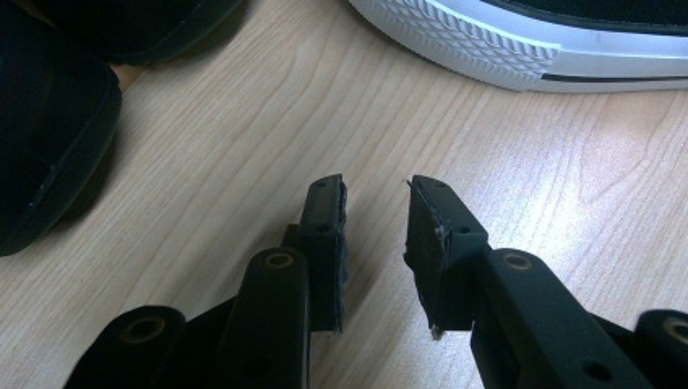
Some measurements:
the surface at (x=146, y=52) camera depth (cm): 12.5
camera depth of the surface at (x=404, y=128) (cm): 14.2
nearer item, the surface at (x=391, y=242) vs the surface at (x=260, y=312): surface at (x=260, y=312)
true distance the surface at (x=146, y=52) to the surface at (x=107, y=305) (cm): 9.3
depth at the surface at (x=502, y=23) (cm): 12.1
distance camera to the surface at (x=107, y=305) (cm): 12.7
